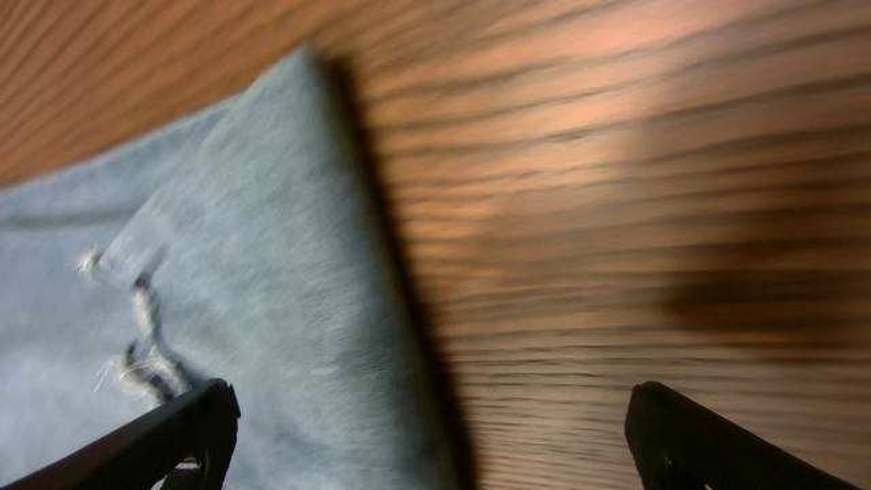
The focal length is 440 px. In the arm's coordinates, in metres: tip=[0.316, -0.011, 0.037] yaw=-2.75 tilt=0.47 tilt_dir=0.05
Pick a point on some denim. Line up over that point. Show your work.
Denim: at (195, 247)
Where the gripper would land: (497, 319)
Offset right in the picture ≈ -0.120 m
Offset up in the picture ≈ 0.011 m
Picture right, in the arm's axes = (cos(yaw), sin(yaw)) = (cos(-2.75), sin(-2.75)) = (-0.924, -0.382)
Picture up, in the arm's axes = (-sin(yaw), cos(yaw)) = (0.382, -0.924)
Move = offset right × picture right + offset up × picture up = -0.120 × (-0.924, -0.382) + 0.011 × (0.382, -0.924) = (0.115, 0.036) m
Goal = tip + move = (0.316, -0.011) + (0.115, 0.036) = (0.431, 0.025) m
Distance to move = √(0.115² + 0.036²) = 0.121 m
Lined up to begin with (within 0.02 m)? 0.121 ≥ 0.02, so no
